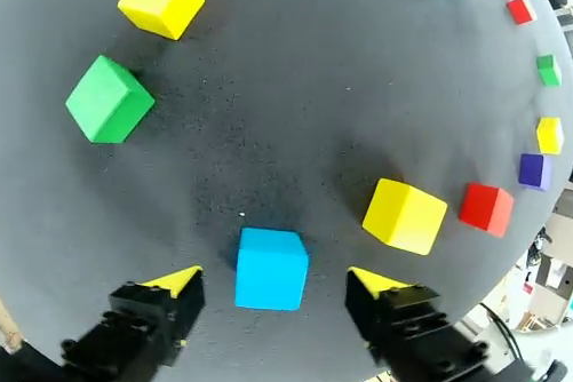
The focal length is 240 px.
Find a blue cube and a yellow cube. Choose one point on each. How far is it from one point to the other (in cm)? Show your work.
Blue cube: pixel (271, 255), depth ≈ 9.5 cm
Yellow cube: pixel (404, 216), depth ≈ 9.8 cm
Difference across the image ≈ 6.2 cm
Depth difference = 9.8 − 9.5 = 0.3 cm
Distance = √(difference across the image² + depth difference²) = √(6.2² + 0.3²) = 6.2 cm
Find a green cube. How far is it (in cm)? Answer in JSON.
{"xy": [109, 102], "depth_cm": 8.1}
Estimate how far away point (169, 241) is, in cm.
11.9
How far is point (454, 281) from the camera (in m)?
0.144
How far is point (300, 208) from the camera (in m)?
0.124
